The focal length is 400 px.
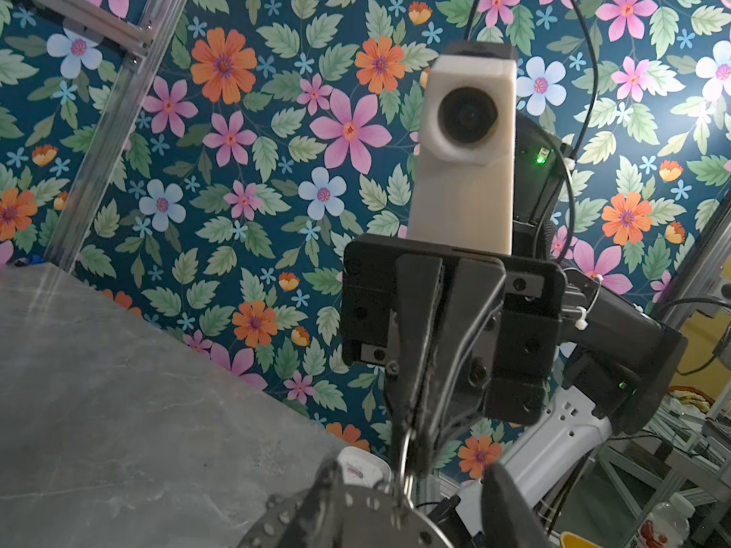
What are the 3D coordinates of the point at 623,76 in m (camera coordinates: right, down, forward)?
(0.441, -0.316, 0.618)

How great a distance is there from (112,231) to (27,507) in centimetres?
50.6

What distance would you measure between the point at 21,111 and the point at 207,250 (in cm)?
31.0

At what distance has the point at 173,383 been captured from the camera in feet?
2.167

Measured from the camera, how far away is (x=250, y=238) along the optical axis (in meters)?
0.778

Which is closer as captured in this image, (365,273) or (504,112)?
(504,112)

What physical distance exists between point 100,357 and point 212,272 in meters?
0.222

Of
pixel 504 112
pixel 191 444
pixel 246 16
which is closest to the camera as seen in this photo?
pixel 504 112

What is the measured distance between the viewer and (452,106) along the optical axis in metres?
0.146

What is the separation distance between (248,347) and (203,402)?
6.48 inches

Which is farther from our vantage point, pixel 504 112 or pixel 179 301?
pixel 179 301

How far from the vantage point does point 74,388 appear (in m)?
0.569

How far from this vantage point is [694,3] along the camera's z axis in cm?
58.2

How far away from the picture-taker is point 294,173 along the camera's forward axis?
74.4 centimetres

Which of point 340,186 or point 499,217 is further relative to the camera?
point 340,186

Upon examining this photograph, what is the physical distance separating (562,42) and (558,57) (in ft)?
0.076

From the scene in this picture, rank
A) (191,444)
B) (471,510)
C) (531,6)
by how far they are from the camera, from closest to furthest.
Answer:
(471,510), (191,444), (531,6)

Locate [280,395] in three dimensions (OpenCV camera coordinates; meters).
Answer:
(-0.159, 0.220, 0.817)

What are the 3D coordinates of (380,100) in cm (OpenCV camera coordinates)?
(2.9, -28.7, 69.6)

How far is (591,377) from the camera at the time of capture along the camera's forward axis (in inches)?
17.47

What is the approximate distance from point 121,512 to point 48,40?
0.590 m

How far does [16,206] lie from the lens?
27.81 inches

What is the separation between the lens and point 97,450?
50.9 cm
